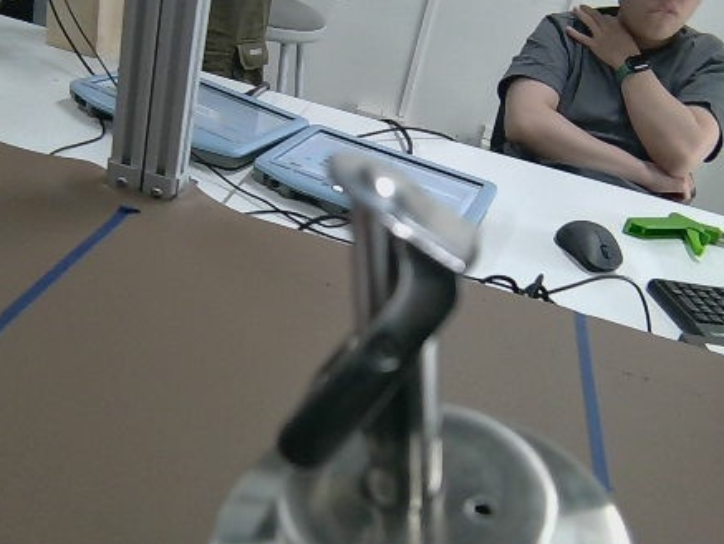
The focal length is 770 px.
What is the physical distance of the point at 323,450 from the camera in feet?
0.572

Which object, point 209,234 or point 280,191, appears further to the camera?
point 280,191

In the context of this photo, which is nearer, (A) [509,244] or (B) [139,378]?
(B) [139,378]

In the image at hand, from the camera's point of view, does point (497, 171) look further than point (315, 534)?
Yes

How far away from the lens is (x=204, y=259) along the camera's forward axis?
24.12 inches

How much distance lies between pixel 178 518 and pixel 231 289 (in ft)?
0.730

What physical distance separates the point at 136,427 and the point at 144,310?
0.117m

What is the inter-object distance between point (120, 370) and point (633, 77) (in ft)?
4.226

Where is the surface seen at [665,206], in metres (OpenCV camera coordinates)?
(0.504, -0.109, 1.285)

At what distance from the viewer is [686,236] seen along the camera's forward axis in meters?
1.159

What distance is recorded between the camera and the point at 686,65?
154.8 cm

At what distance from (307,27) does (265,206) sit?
1266mm

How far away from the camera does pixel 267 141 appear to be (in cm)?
105.4

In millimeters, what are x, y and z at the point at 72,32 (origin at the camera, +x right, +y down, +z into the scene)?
(-489, -404, 1268)

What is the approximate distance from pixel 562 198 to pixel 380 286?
1.089 m

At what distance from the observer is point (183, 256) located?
1.999ft

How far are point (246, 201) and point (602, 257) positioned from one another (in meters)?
0.465

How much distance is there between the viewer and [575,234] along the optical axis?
1.039 meters

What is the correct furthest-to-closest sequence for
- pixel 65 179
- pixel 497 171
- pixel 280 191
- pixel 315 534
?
pixel 497 171
pixel 280 191
pixel 65 179
pixel 315 534

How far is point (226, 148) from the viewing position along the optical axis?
1.007m

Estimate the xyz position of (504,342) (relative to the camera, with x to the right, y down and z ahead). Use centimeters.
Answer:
(11.3, 5.6, 61.5)

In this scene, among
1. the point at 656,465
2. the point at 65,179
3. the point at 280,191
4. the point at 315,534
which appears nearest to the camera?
the point at 315,534

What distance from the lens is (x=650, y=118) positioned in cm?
145.8
